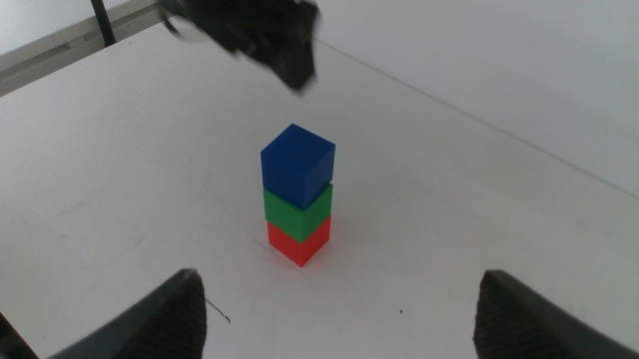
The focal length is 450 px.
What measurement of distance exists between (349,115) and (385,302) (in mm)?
309

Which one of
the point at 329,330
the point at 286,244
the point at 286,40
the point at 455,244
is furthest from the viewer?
the point at 455,244

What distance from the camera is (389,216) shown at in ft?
1.84

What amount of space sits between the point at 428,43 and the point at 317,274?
39.8 centimetres

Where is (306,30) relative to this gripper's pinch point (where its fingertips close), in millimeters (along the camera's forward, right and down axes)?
(160, -12, -125)

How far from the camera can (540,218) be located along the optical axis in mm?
574

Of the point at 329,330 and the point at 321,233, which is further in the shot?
the point at 321,233

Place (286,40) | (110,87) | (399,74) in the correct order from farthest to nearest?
(399,74)
(110,87)
(286,40)

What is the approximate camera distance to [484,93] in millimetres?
667

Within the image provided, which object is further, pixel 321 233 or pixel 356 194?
pixel 356 194

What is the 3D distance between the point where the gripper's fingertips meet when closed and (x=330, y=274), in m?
0.39

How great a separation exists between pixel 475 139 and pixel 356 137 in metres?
0.18

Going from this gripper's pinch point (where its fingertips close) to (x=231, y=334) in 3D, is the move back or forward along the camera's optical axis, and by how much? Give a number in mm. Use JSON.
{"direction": "forward", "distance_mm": 330}

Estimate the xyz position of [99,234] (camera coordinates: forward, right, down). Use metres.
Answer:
(0.516, -0.243, 0.061)

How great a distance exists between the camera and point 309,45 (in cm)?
28.3

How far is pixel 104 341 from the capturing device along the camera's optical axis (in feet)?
0.26

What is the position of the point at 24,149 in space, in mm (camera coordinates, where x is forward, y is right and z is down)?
(594, -378, -43)

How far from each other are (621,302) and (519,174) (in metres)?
0.20

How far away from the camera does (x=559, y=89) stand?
59.5cm

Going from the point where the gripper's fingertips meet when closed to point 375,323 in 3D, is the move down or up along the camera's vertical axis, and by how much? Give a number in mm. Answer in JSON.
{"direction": "down", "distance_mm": 114}

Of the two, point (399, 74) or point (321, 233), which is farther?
point (399, 74)

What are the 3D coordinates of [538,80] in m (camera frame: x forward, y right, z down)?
(0.605, 0.301, -0.136)

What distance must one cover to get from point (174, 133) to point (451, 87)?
0.42 meters

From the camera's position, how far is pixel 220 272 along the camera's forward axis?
1.618ft

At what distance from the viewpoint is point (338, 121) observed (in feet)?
2.21

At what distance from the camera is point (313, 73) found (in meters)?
0.29

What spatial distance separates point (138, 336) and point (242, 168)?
52.1 cm
